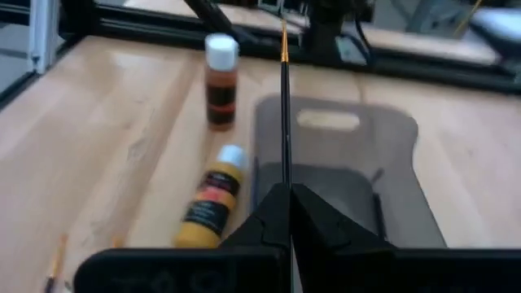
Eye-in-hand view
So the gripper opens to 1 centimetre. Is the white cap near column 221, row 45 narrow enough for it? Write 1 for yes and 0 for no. 0
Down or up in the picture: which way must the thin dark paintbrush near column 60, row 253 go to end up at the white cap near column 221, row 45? up
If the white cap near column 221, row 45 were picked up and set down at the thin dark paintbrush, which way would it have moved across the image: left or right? left
